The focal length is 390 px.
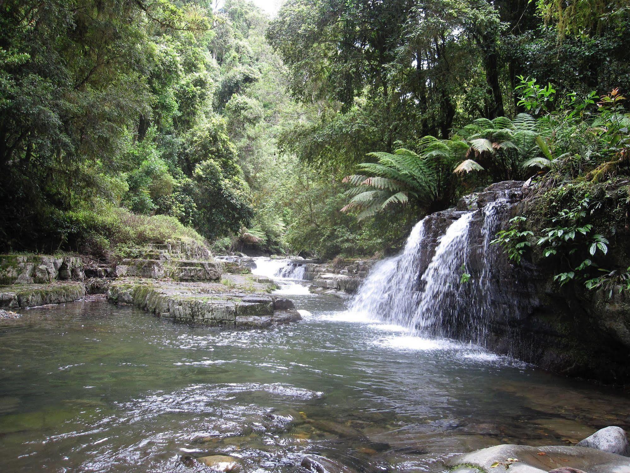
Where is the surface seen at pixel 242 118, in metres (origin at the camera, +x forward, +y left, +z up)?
(25.11, 4.71, 7.68)

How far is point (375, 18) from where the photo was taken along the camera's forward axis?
11.0 metres

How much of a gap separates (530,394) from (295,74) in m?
11.2

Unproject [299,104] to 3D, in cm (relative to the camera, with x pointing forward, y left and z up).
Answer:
(2480, 97, 847)

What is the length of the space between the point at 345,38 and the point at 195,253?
28.2 ft

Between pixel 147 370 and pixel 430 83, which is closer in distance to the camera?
pixel 147 370

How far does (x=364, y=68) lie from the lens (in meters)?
11.8

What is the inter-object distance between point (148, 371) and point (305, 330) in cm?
303

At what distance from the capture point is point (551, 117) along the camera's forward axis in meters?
5.71

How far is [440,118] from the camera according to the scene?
10.9 meters

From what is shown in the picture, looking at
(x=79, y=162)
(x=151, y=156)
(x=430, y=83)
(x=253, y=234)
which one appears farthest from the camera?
(x=253, y=234)

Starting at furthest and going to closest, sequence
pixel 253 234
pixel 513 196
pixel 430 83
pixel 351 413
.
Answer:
1. pixel 253 234
2. pixel 430 83
3. pixel 513 196
4. pixel 351 413

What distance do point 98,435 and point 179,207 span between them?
16907 millimetres

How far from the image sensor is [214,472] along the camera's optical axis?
213 centimetres

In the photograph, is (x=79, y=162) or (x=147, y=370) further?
(x=79, y=162)

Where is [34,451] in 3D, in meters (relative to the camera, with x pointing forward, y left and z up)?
(2.26, 1.64, -1.25)

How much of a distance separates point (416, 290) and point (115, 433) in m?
6.09

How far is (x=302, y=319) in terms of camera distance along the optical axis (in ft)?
25.1

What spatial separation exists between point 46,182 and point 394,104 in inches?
364

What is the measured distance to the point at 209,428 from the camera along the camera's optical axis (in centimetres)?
268

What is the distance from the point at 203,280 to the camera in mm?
10750

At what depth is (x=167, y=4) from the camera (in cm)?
1011

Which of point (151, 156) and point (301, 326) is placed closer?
point (301, 326)
